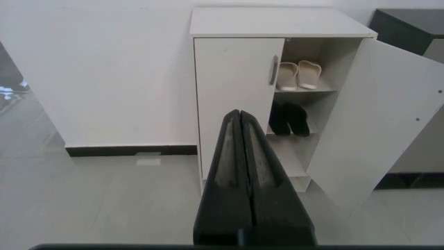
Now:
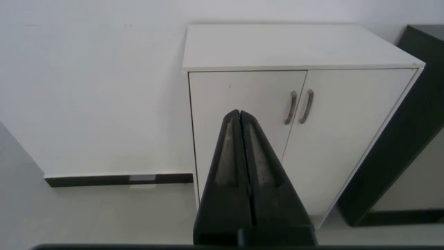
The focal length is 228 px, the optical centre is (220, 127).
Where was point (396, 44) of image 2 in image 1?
[367, 24]
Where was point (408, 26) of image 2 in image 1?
[376, 9]
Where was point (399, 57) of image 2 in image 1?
[358, 29]
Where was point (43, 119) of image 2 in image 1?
[69, 91]
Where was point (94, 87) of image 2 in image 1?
[113, 62]
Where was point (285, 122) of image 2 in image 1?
[270, 83]
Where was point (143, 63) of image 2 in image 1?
[155, 41]
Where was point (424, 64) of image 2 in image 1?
[376, 34]
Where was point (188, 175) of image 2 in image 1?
[192, 147]
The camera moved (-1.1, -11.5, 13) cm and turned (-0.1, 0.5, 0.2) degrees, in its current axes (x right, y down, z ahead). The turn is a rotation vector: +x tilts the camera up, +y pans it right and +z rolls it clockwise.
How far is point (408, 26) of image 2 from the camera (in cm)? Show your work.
Match in image 1: (376, 9)
Lens distortion: small
Without the rotation = (376, 9) rotated by (0.1, -0.5, -0.2) degrees = (373, 9)
Parallax in x = 373 - 408 = -35 px
Pixels from centre = 373 - 220 = 153 px
Depth = (focal length × move right - pixels from centre × move ahead) / parallax = (228 × (-1.1) - 153 × 13) / (-35) = (-250.8 - 1989) / (-35) = -2239.8 / (-35) = 64.0 cm
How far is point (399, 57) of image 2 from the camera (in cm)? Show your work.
Match in image 1: (358, 29)
Lens distortion: small
Without the rotation = (358, 29) rotated by (0.1, -0.5, -0.2) degrees = (355, 29)
Parallax in x = 355 - 399 = -44 px
Pixels from centre = 355 - 220 = 135 px
Depth = (focal length × move right - pixels from centre × move ahead) / parallax = (228 × (-1.1) - 135 × 13) / (-44) = (-250.8 - 1755) / (-44) = -2005.8 / (-44) = 45.6 cm
